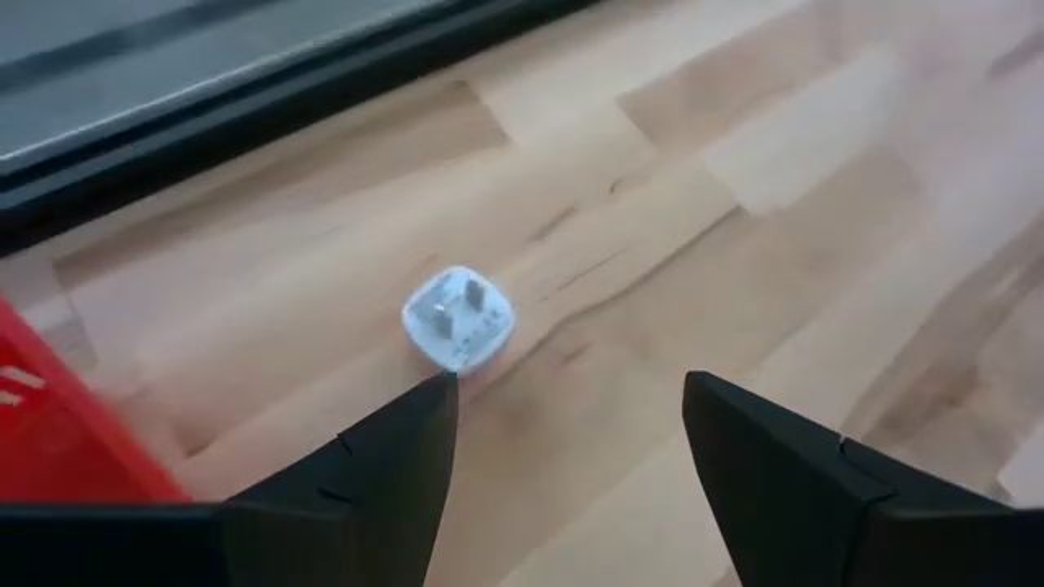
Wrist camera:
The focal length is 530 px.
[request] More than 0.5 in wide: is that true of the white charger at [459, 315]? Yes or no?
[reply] Yes.
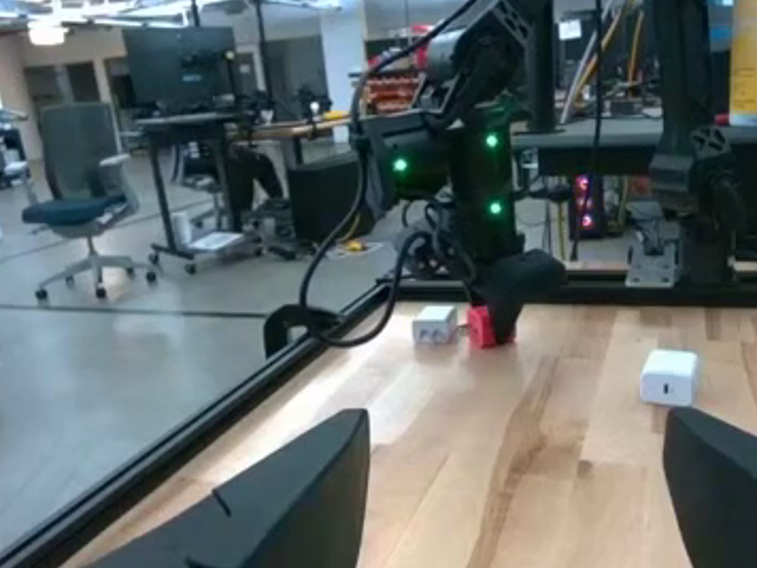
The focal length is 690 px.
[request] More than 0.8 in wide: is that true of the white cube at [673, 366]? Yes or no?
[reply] Yes.
